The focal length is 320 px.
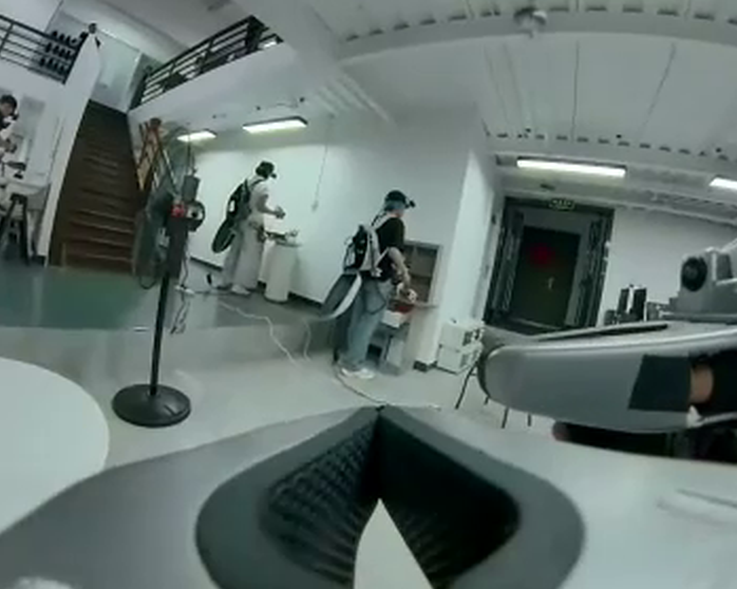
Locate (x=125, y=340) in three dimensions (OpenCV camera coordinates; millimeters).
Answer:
(-1448, 310, 1666)

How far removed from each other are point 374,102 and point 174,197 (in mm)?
2507

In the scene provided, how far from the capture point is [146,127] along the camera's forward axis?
4.60m

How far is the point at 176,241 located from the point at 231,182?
13.554 feet

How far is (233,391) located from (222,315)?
855 millimetres

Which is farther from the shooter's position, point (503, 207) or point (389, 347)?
point (503, 207)

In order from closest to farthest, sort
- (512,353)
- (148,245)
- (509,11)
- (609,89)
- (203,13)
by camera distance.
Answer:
1. (512,353)
2. (148,245)
3. (509,11)
4. (609,89)
5. (203,13)

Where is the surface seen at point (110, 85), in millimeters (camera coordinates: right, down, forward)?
(-5827, -4448, 5056)

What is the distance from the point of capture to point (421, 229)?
10.697 ft

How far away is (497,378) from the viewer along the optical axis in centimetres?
11.7

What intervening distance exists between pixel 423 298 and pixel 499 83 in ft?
7.28

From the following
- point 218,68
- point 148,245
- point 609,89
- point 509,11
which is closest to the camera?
point 148,245

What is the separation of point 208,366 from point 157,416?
0.82m

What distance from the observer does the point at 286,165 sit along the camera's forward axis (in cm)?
430.9

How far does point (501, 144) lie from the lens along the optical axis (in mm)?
3568

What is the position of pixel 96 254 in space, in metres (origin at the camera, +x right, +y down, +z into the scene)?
(-3.005, -0.362, 2.899)

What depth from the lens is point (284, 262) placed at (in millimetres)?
3821

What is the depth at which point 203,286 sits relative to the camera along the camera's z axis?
3599 millimetres

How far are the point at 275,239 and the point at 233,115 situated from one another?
239.0cm

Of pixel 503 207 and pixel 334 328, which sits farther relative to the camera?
pixel 503 207

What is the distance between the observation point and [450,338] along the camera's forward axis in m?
3.35

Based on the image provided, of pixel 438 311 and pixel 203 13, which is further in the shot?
pixel 203 13

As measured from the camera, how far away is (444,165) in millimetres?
3169
